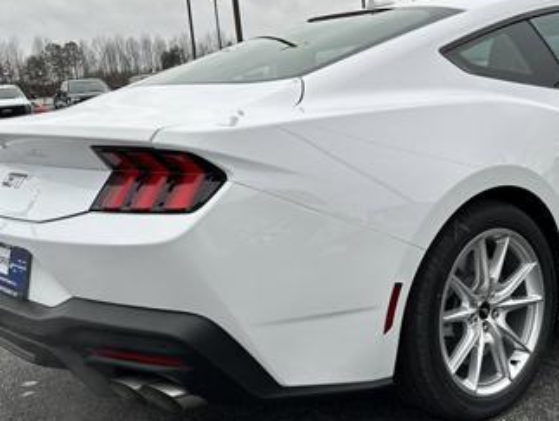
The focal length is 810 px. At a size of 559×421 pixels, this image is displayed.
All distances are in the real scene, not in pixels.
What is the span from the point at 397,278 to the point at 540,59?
118 centimetres

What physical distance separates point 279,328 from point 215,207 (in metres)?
0.40

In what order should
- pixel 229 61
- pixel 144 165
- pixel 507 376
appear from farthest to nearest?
pixel 229 61 → pixel 507 376 → pixel 144 165

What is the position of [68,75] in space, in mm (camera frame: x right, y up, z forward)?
(-19079, 12262, 78567)

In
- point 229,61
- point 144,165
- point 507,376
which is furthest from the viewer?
point 229,61

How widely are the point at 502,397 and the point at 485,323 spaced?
27cm

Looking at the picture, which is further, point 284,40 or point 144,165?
point 284,40

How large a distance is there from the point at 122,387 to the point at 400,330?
851mm

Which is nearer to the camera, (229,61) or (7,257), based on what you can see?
(7,257)

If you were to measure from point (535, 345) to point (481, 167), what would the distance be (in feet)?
2.45

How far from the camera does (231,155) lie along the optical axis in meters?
2.18

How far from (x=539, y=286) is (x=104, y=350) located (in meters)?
1.54

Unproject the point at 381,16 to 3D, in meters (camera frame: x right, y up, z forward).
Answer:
(0.41, 0.77, 3.25)

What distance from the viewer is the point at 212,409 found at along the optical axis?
3131mm

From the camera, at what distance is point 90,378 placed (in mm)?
2466

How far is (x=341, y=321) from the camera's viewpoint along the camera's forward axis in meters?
2.38

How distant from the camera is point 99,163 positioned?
95.0 inches

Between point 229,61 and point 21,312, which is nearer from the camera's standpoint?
point 21,312

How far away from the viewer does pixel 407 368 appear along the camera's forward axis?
8.44ft

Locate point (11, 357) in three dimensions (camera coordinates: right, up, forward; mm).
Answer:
(-1255, -701, 3998)

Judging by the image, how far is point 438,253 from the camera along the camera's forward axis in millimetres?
2553

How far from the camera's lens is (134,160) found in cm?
232

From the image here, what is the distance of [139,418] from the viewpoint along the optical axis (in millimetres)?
3146
